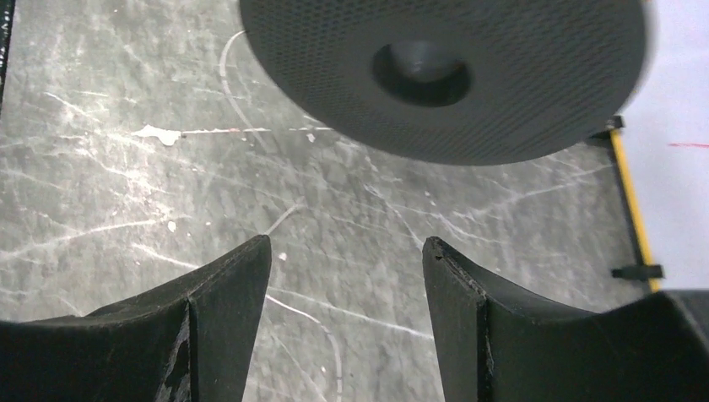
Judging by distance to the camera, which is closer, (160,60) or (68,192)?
(68,192)

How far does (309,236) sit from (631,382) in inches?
11.53

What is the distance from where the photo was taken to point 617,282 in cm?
36.0

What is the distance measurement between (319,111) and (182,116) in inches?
6.40

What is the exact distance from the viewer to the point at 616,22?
13.3 centimetres

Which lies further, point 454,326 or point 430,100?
point 430,100

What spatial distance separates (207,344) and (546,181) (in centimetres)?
37.4

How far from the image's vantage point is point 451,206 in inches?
13.82

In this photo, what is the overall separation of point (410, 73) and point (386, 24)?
0.116ft

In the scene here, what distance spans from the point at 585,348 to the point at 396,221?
294 mm

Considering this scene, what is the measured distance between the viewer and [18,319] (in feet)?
0.903

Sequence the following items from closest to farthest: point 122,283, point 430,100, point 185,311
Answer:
point 185,311 → point 430,100 → point 122,283

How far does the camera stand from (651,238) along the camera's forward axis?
13.49 inches

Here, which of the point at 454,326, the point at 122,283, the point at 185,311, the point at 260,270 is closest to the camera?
the point at 185,311

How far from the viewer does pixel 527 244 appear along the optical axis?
35.4cm

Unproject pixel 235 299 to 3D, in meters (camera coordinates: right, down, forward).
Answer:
(-0.035, 0.028, 0.107)

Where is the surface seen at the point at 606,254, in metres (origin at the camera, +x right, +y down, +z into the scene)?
(0.257, 0.055, 0.366)

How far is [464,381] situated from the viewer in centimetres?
9.1

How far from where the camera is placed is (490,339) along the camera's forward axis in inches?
2.85

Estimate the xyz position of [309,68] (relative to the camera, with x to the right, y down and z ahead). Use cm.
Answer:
(-2.5, -7.3, 20.2)

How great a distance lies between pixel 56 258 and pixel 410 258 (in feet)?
0.944

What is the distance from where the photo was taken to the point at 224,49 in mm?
352

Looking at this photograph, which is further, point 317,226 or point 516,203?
point 516,203
